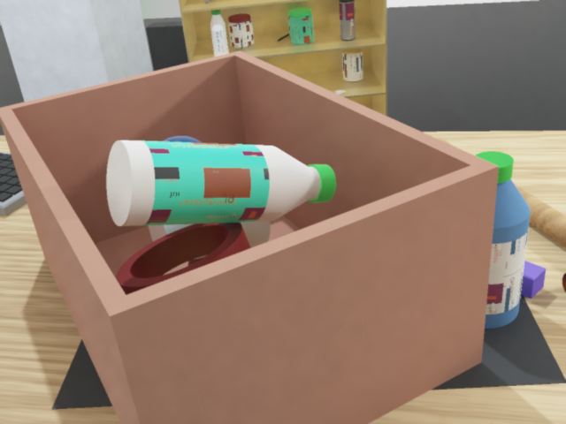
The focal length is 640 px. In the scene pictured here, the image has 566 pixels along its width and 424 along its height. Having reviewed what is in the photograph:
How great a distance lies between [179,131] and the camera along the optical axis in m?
0.699

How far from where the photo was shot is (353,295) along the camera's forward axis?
1.298 ft

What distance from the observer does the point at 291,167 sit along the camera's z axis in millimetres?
466

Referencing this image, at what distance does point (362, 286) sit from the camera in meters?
0.396

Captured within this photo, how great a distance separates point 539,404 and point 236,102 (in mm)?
438

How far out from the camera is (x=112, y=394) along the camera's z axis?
0.456 meters

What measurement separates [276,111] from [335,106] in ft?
0.384

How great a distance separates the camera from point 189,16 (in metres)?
2.231

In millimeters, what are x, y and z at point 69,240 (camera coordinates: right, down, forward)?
(-127, 17, 381)

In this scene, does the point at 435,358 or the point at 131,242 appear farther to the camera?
the point at 131,242

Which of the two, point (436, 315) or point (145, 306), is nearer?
point (145, 306)

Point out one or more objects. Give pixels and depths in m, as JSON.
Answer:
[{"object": "bottle", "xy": [209, 183], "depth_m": 0.428}]

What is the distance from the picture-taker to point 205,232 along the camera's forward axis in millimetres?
498

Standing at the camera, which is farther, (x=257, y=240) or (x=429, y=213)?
(x=257, y=240)

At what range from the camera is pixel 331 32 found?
7.597 ft

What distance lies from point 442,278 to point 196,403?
18.3 centimetres

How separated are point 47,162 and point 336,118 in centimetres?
29.7

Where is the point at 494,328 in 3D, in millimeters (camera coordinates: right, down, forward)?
(176, 97, 533)
